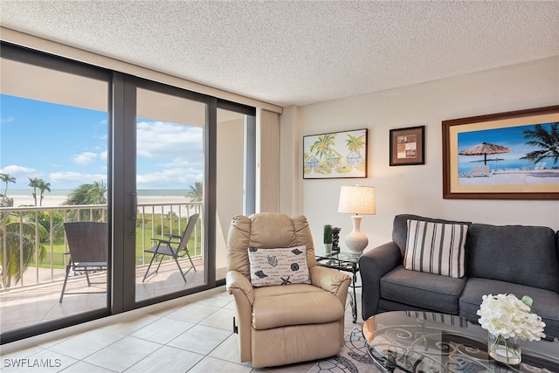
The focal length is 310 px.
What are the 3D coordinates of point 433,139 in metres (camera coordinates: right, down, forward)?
(1.64, -0.50, 3.25)

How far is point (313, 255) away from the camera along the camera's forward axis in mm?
2777

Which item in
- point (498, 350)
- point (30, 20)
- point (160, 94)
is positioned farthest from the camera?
point (160, 94)

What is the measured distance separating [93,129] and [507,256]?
3900 millimetres

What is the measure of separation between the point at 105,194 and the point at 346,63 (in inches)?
101

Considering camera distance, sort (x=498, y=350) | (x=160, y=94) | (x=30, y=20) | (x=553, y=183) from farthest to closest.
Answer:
1. (x=160, y=94)
2. (x=553, y=183)
3. (x=30, y=20)
4. (x=498, y=350)

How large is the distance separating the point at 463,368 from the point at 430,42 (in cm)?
222

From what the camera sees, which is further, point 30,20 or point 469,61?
point 469,61

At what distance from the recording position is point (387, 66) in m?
2.88

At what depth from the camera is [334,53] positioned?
2588 mm

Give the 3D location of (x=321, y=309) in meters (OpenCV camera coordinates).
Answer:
(0.29, 0.85, 2.10)

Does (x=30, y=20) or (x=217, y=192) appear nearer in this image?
(x=30, y=20)

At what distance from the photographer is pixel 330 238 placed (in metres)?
3.27

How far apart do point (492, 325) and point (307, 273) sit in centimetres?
136

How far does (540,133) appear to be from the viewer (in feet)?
8.78

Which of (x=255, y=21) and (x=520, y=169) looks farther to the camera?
(x=520, y=169)

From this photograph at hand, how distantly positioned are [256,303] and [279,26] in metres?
1.94

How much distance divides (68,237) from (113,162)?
819 mm

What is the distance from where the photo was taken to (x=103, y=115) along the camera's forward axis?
2.96 m

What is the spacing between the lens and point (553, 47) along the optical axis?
247 centimetres

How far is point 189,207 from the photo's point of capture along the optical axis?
3.82 m

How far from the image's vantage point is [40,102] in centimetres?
284

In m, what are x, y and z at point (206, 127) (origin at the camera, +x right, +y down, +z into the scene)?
(-0.86, -0.69, 3.61)
